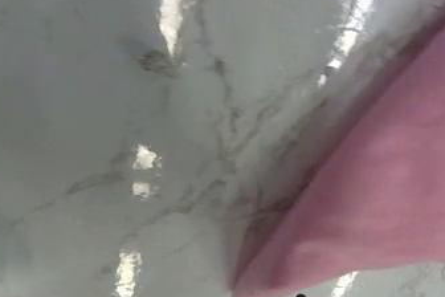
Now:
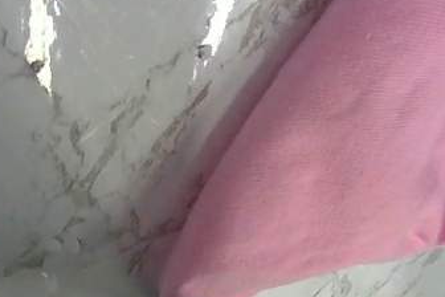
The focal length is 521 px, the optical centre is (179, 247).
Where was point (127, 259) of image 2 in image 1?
[247, 224]
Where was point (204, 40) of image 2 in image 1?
[330, 63]
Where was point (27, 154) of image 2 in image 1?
[201, 124]
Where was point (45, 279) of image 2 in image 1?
[189, 224]
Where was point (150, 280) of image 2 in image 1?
[260, 248]
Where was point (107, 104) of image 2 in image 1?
[259, 98]
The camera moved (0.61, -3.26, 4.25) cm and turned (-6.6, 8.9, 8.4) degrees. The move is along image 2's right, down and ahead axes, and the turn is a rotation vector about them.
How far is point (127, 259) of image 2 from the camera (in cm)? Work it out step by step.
Match in image 1: (247, 224)
Lens distortion: small
Without the rotation = (247, 224) rotated by (6.6, -8.9, -8.4) degrees = (158, 160)
Disparity in y = 160 - 259 = -99 px
Pixels from centre = 160 - 247 = -87 px
Depth = (focal length * move down - pixels from centre * move ahead) / disparity = (521 * (-3.26) - (-87) * 4.25) / (-99) = (-1698.46 - (-369.75)) / (-99) = -1328.71 / (-99) = 13.4 cm
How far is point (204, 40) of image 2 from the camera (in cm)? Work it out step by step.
Match in image 1: (330, 63)
Lens distortion: small
Without the rotation = (330, 63) rotated by (6.6, -8.9, -8.4) degrees = (218, -16)
Disparity in y = -16 - 40 = -56 px
Pixels from centre = -16 - 247 = -263 px
Depth = (focal length * move down - pixels from centre * move ahead) / disparity = (521 * (-3.26) - (-263) * 4.25) / (-56) = (-1698.46 - (-1117.75)) / (-56) = -580.71 / (-56) = 10.4 cm
